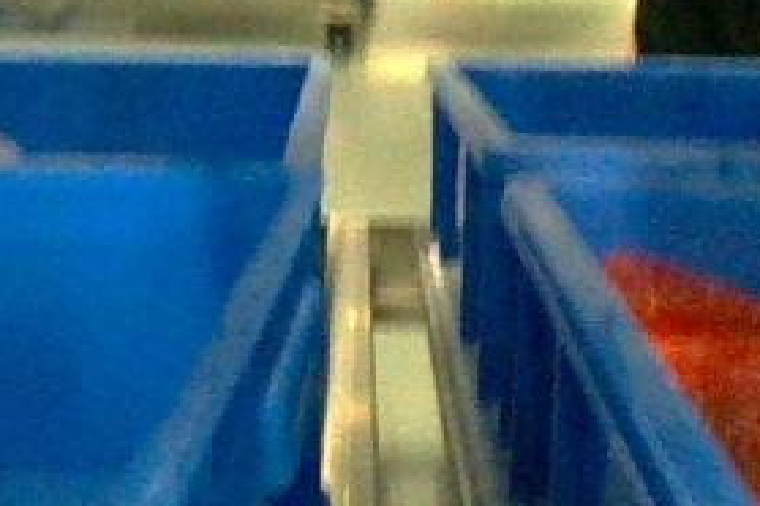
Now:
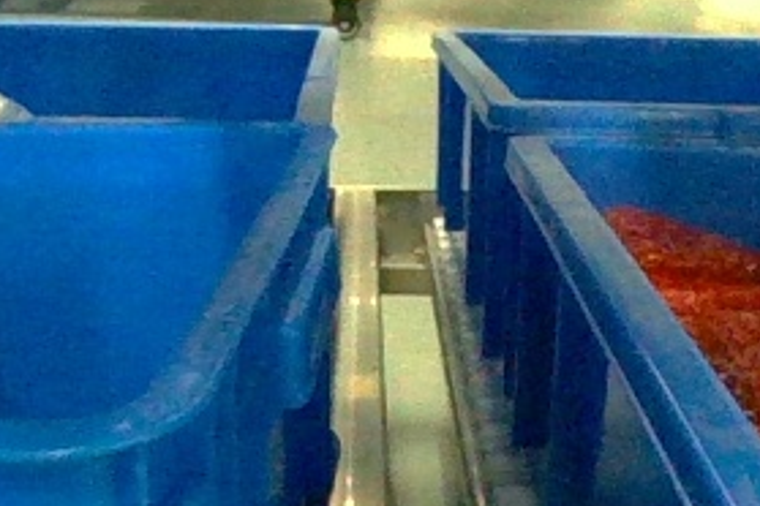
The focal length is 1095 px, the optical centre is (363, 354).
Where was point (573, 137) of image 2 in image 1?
[572, 182]
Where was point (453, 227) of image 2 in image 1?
[448, 257]
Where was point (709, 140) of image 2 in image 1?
[713, 184]
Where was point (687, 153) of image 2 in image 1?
[690, 199]
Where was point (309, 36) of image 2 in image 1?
[299, 70]
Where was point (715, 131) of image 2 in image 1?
[718, 175]
